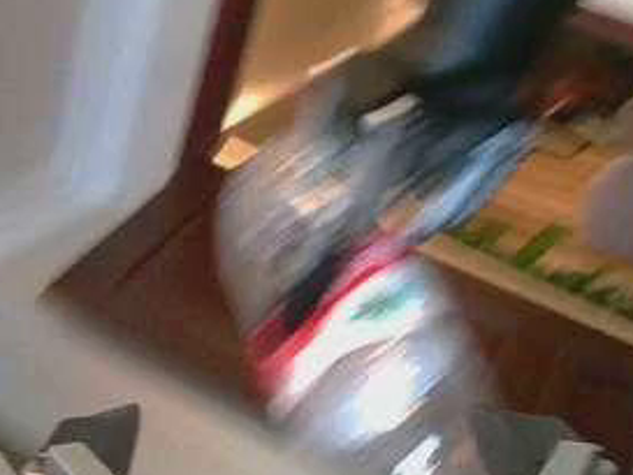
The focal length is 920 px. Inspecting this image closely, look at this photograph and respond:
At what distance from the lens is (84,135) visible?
2.186 metres

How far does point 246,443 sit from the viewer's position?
2089mm

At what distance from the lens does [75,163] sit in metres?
2.217

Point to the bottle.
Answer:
(353, 316)

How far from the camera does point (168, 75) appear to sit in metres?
2.076
